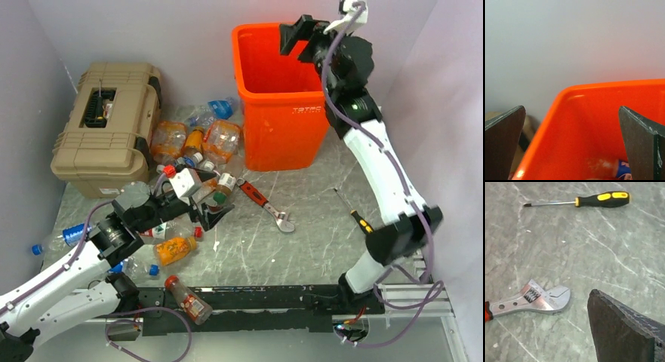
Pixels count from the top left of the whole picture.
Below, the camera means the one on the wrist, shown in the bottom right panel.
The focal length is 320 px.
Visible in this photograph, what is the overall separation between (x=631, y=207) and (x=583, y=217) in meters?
0.098

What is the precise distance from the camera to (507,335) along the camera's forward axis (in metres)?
0.444

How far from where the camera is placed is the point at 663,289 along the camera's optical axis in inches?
20.73

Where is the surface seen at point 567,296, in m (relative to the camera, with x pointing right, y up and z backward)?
(-0.013, -0.037, -0.481)

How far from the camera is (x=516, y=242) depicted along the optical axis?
553 millimetres

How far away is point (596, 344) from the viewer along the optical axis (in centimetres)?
14.2

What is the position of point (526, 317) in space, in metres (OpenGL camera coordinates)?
(-0.073, -0.067, -0.465)

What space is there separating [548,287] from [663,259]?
202mm

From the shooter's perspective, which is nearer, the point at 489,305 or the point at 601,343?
the point at 601,343

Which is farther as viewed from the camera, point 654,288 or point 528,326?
point 654,288

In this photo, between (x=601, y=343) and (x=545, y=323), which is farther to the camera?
(x=545, y=323)

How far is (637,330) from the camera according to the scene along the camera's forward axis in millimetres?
100

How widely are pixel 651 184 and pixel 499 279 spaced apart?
387 mm

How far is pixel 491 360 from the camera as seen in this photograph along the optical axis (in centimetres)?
42.0

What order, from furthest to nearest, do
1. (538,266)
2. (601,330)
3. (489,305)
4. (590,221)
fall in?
(590,221) > (538,266) > (489,305) > (601,330)

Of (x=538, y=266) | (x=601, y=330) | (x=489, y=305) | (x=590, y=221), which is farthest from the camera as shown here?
(x=590, y=221)

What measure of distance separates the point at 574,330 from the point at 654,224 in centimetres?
27.1

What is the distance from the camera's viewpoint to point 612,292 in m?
0.511

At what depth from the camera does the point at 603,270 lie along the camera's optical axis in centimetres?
53.6

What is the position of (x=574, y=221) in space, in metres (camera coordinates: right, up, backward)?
(-0.003, 0.094, -0.600)

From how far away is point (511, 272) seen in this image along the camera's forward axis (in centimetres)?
51.3

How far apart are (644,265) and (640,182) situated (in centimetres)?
22.6

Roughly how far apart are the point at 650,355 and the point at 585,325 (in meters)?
0.382
